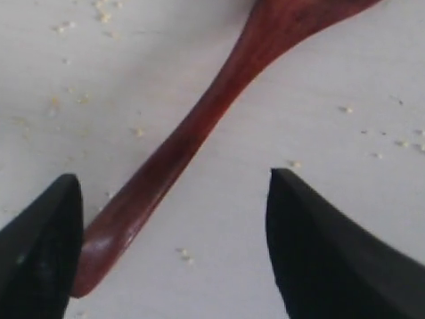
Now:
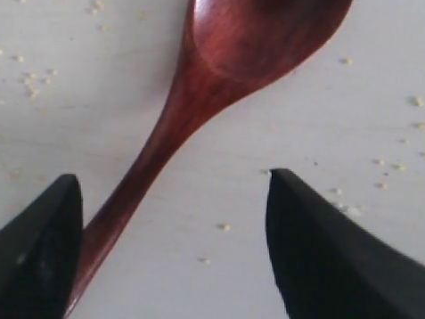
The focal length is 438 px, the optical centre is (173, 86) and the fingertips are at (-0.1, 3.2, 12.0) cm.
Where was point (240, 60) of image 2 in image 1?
out of view
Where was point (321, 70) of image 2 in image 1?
[417, 0]
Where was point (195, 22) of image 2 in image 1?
out of view
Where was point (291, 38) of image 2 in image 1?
out of view
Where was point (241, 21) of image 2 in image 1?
out of view
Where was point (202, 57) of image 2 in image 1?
out of view
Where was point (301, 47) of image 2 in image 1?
out of view
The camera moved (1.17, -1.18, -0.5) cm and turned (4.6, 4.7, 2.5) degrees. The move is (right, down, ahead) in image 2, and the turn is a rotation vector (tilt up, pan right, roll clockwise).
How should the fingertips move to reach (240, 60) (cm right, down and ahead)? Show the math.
In image 1: out of view, so can't triangulate
Estimated depth ≈ 13.2 cm
Right of the camera = (x − centre x) × depth ÷ focal length = (240 − 173) × 13.2 ÷ 438 = 2.0 cm
Down from the camera = (y − centre y) × depth ÷ focal length = (60 − 86) × 13.2 ÷ 438 = -0.8 cm
From the fingertips = (right, down, depth) − fingertips = (2.0, -0.8, 13.2) − (-0.1, 3.2, 12.0) = (2.1, -4.0, 1.2) cm
Is that point where the fingertips would close? no
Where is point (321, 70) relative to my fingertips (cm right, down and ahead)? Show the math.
In image 1: (417, 0)
Lens distortion: small
Corrected for the turn = (417, 0) rotated by (-4.6, -4.7, -2.5) degrees = (366, 30)
Disparity in x = 366 − 321 = 45 px
Pixels from centre = 366 − 173 = 193 px
Depth = (focal length × move right − pixels from centre × move ahead) ÷ disparity = (438 × 1.17 − 193 × (-0.5)) ÷ 45 = (512.46 − (-96.5)) ÷ 45 = 608.96 ÷ 45 = 13.5 cm
Right of the camera = (x − centre x) × depth ÷ focal length = (321 − 173) × 13.5 ÷ 438 = 4.6 cm
Down from the camera = (y − centre y) × depth ÷ focal length = (70 − 86) × 13.5 ÷ 438 = -0.5 cm
From the fingertips = (right, down, depth) − fingertips = (4.6, -0.5, 13.5) − (-0.1, 3.2, 12.0) = (4.7, -3.7, 1.5) cm
Is that point where the fingertips would close? no
